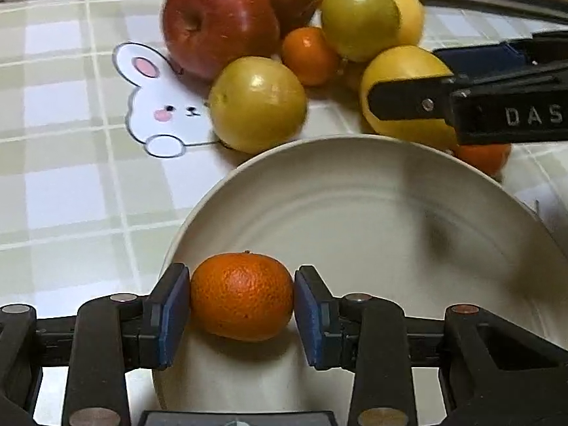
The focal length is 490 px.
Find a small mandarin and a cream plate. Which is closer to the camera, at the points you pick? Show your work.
Small mandarin: pixel (241, 294), depth ≈ 14.5 cm
Cream plate: pixel (385, 235), depth ≈ 21.9 cm
Compare the depths: 14.5 < 21.9
Closer to the camera: small mandarin
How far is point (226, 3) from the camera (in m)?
0.240
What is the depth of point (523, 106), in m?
0.147
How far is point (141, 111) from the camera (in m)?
0.253
